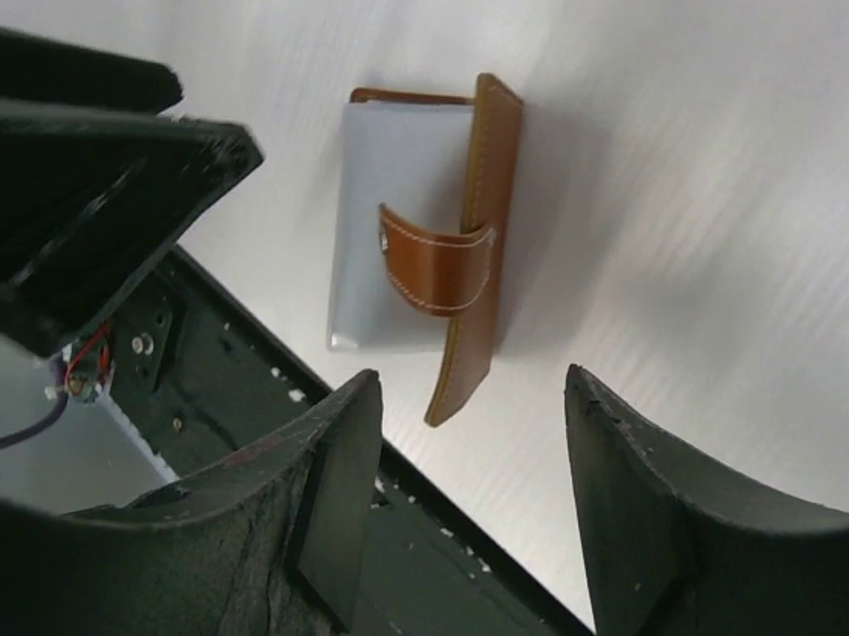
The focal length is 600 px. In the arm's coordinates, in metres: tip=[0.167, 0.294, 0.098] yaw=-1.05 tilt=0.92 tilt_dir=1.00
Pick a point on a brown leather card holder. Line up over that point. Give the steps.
Brown leather card holder: pixel (447, 272)
Spot straight below the gripper: (601, 337)
Offset right in the picture ≈ -0.027 m
Offset up in the picture ≈ 0.026 m
Picture right, in the arm's axes = (cos(yaw), sin(yaw)) = (cos(-1.05), sin(-1.05)) = (0.498, -0.867)
Picture up, in the arm's axes = (-sin(yaw), cos(yaw)) = (0.867, 0.498)
Move = offset right × picture right + offset up × picture up = -0.027 × (0.498, -0.867) + 0.026 × (0.867, 0.498) = (0.009, 0.036) m
Target = tip + move = (0.167, 0.294) + (0.009, 0.036) = (0.176, 0.330) m
Length of the move = √(0.009² + 0.036²) = 0.037 m
Lined up before the move (within 0.02 m)? 0.037 ≥ 0.02, so no
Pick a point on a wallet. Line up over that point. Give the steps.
Wallet: pixel (430, 158)
Spot straight below the gripper: (601, 337)
Offset right in the picture ≈ -0.060 m
Offset up in the picture ≈ 0.068 m
Picture right, in the arm's axes = (cos(yaw), sin(yaw)) = (cos(-1.05), sin(-1.05)) = (0.498, -0.867)
Picture up, in the arm's axes = (-sin(yaw), cos(yaw)) = (0.867, 0.498)
Move = offset right × picture right + offset up × picture up = -0.060 × (0.498, -0.867) + 0.068 × (0.867, 0.498) = (0.029, 0.086) m
Target = tip + move = (0.167, 0.294) + (0.029, 0.086) = (0.196, 0.380) m
Length of the move = √(0.029² + 0.086²) = 0.091 m
Lined up before the move (within 0.02 m)? 0.091 ≥ 0.02, so no
